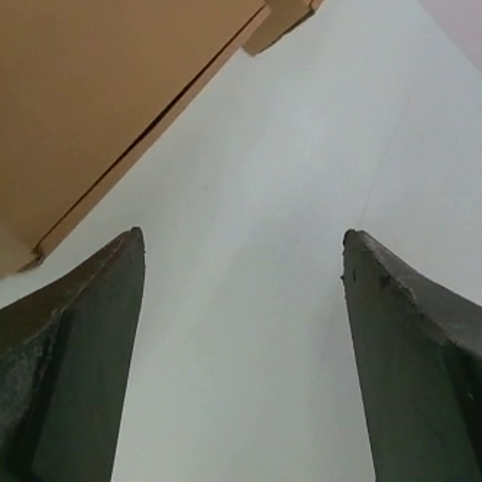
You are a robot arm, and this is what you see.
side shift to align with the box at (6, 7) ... 3.7in to the left
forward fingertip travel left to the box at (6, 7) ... 4.6in
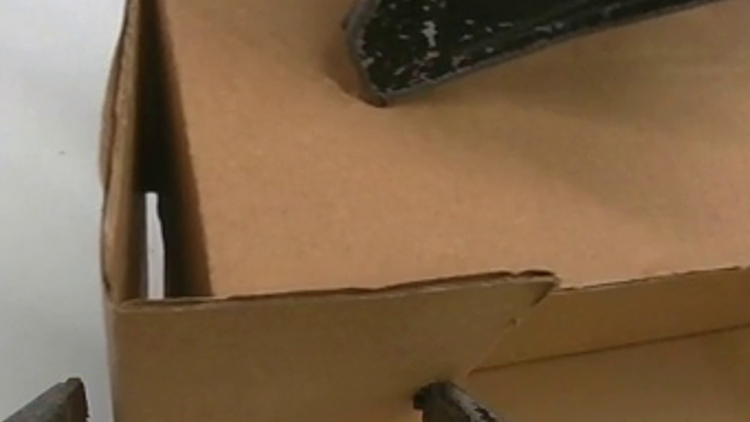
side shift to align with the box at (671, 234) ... 2.4in to the right
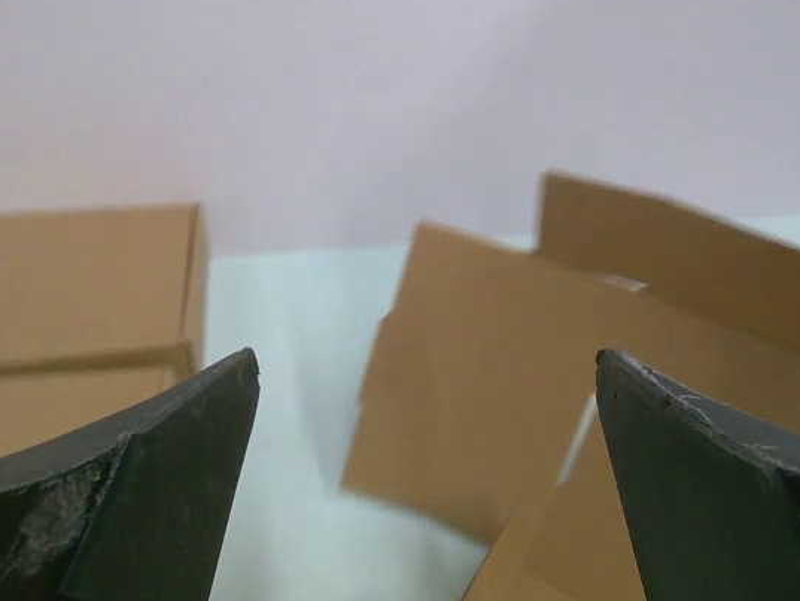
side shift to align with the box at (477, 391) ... 1.2in to the right
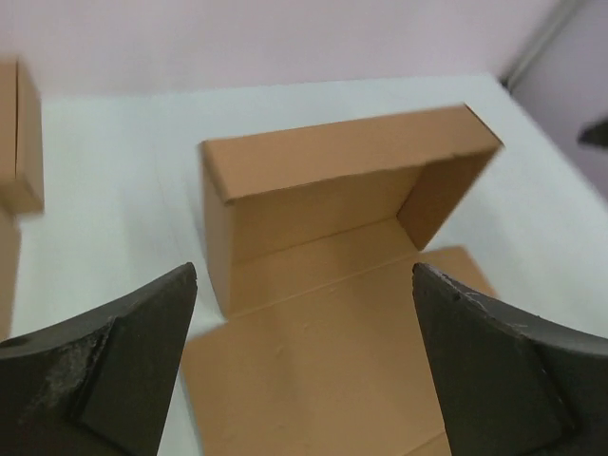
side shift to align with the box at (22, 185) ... 10.8in to the left
